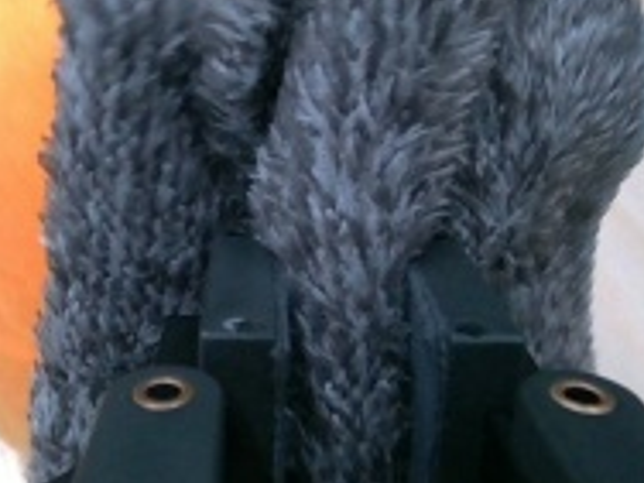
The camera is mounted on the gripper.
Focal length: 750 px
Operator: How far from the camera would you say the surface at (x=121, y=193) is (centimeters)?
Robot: I'd say 8.5 cm.
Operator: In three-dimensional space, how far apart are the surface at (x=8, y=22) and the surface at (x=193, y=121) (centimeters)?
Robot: 5.0 cm
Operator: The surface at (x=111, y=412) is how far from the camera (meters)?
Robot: Around 0.065 m.
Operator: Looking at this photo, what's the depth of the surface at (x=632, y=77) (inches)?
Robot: Maybe 3.8 in.
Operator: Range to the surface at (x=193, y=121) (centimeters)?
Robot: 8.7 cm, roughly.
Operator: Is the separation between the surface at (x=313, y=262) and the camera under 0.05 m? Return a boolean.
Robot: false
